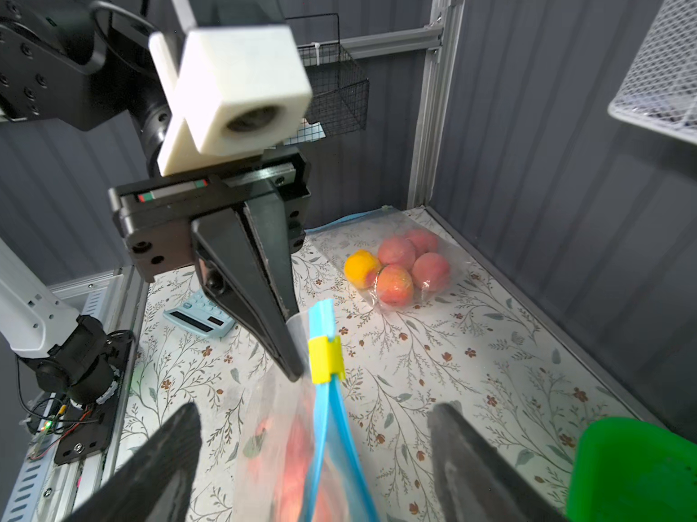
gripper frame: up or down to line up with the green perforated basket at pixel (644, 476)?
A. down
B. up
A

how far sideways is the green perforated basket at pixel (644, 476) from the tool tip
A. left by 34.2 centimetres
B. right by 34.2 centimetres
B

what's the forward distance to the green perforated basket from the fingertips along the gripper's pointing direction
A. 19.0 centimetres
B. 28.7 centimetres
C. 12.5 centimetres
C

